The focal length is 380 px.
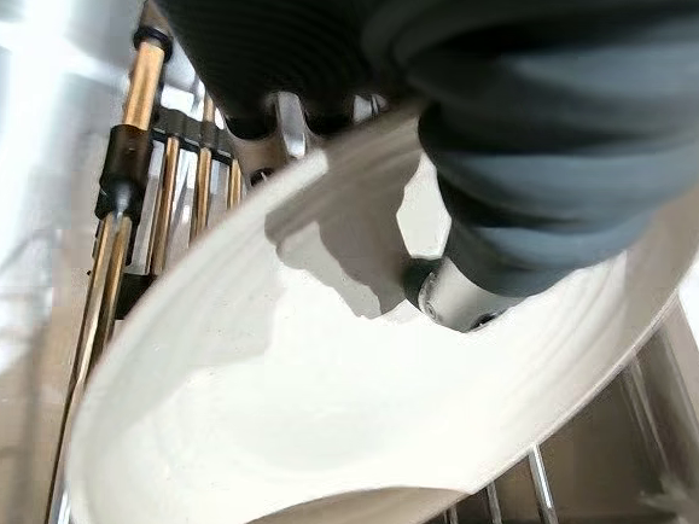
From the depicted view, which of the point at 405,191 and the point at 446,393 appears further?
the point at 446,393

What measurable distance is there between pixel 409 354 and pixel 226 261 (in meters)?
0.098

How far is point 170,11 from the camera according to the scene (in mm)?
69

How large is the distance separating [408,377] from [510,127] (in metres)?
0.129

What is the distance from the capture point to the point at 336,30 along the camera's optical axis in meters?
0.066

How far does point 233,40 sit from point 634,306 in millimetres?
192

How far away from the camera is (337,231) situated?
97mm

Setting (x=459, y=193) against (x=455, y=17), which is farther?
(x=459, y=193)

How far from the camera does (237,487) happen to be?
141 mm

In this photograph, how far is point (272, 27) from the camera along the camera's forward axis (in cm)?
6.7

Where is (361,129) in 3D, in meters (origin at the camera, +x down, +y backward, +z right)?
(-0.024, -0.071, 0.002)

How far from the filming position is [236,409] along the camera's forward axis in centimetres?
12.1

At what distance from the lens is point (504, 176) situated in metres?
0.057

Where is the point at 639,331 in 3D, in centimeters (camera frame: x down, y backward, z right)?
(3.3, -17.6, 13.6)

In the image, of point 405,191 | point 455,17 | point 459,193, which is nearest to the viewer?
point 455,17

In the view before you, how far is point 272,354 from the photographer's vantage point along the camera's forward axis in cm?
11.4

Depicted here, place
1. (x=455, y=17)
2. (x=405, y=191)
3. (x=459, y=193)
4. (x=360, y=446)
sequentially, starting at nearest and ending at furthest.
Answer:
1. (x=455, y=17)
2. (x=459, y=193)
3. (x=405, y=191)
4. (x=360, y=446)

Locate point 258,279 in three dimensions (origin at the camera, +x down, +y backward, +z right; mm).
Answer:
(4, -90, -22)

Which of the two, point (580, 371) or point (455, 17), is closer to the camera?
point (455, 17)

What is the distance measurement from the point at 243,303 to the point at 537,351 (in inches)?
6.27

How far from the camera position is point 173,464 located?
111 millimetres

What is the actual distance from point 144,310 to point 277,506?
13.3cm
